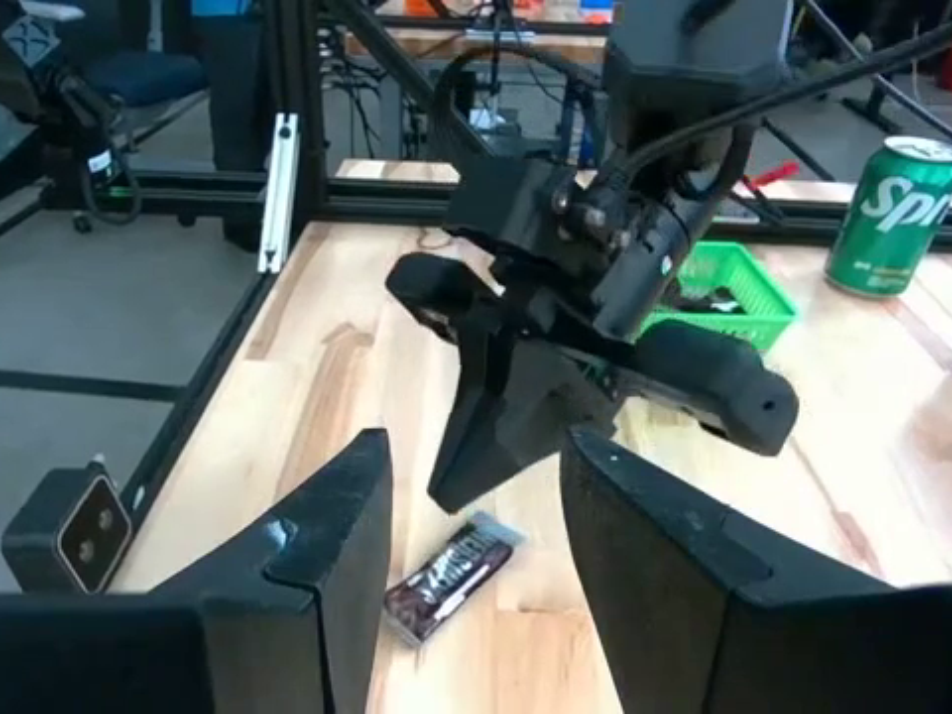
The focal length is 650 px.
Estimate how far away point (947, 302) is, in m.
0.544
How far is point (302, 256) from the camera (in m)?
0.588
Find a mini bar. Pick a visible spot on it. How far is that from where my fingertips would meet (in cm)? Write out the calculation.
Where the fingertips would meet: pixel (492, 461), depth ≈ 10.9 cm
Mini bar: pixel (453, 578), depth ≈ 31.3 cm
Forward = object depth − fingertip depth = 31.3 − 10.9 = 20.4 cm
Right of the fingertips ≈ 0.1 cm
Down from the fingertips ≈ 9.1 cm
Straight-line distance = √(forward² + right² + down²) = √(20.4² + 0.1² + 9.1²) = 22.3 cm
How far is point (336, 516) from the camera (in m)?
0.073
